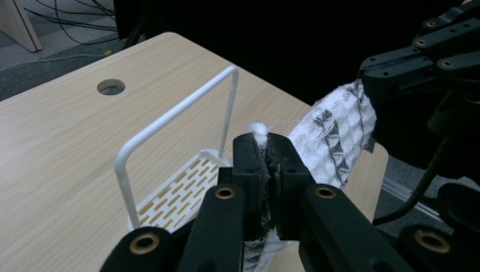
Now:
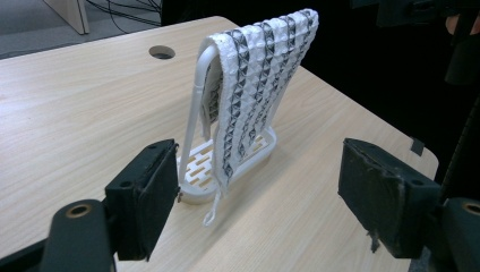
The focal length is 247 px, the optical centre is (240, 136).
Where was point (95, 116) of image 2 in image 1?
[47, 175]
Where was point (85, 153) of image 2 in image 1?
[41, 219]
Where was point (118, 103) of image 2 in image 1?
[70, 156]
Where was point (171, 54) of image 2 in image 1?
[121, 86]
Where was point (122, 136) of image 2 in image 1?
[78, 192]
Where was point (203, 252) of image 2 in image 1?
out of view
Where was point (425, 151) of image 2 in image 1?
[376, 146]
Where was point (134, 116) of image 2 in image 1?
[88, 166]
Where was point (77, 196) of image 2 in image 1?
[37, 268]
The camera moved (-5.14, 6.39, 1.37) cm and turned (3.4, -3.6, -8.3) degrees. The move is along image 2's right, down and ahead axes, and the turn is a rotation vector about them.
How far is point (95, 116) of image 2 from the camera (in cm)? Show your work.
Same point in image 1: (47, 175)
Lens distortion: small
Without the rotation = (47, 175) rotated by (-3.4, 3.6, 8.3) degrees = (65, 162)
Parallax in y = 162 - 116 = 46 px
Pixels from centre = 162 - 136 = 26 px
Depth = (focal length × move down - pixels from centre × move ahead) / parallax = (247 × 6.39 - 26 × 1.37) / 46 = (1578.33 - 35.62) / 46 = 1542.71 / 46 = 33.5 cm
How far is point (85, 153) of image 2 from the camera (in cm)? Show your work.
Same point in image 1: (41, 219)
Lens distortion: small
Without the rotation = (41, 219) rotated by (-3.4, 3.6, 8.3) degrees = (52, 203)
Parallax in y = 203 - 153 = 50 px
Pixels from centre = 203 - 136 = 67 px
Depth = (focal length × move down - pixels from centre × move ahead) / parallax = (247 × 6.39 - 67 × 1.37) / 50 = (1578.33 - 91.79) / 50 = 1486.54 / 50 = 29.7 cm
